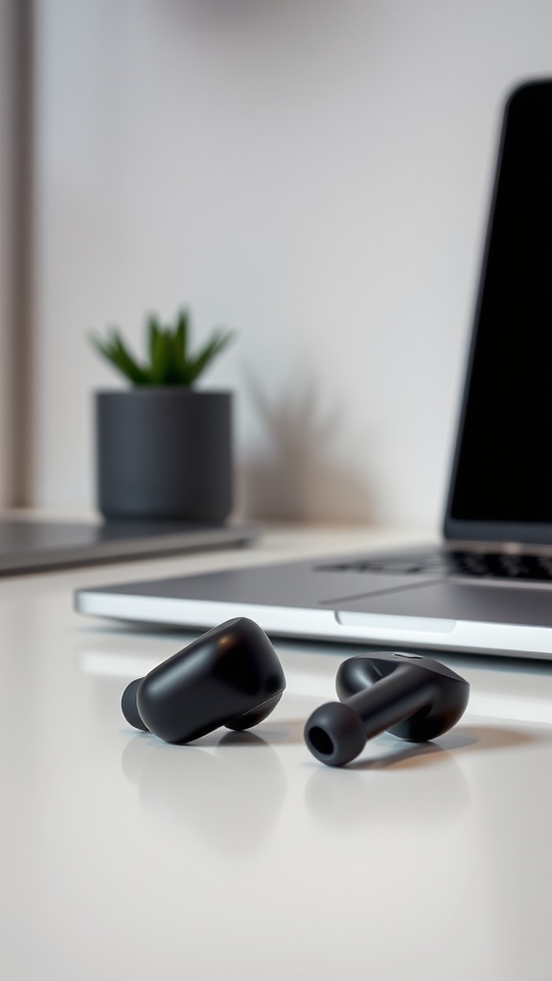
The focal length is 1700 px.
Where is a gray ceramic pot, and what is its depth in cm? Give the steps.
Location: (164, 453)
Edges: (96, 429), (232, 479)
Apparent size = √((232 − 96)² + (479 − 429)²) = 145 px
True size ≈ 6.8 cm
Depth = focal length × true size / apparent size = 1700 × 6.8 / 145 = 79.7 cm
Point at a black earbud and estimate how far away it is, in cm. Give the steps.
Location: (385, 703)
Edges: (305, 733), (462, 678)
Apparent size = √((462 − 305)² + (733 − 678)²) = 166 px
True size ≈ 3.1 cm
Depth = focal length × true size / apparent size = 1700 × 3.1 / 166 = 31.7 cm
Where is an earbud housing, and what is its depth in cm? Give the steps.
Location: (209, 686)
Edges: (126, 719), (276, 656)
Apparent size = √((276 − 126)² + (719 − 656)²) = 163 px
True size ≈ 3.1 cm
Depth = focal length × true size / apparent size = 1700 × 3.1 / 163 = 32.3 cm
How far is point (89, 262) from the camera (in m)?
0.98
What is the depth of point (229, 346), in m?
0.92
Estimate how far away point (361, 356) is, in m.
0.86
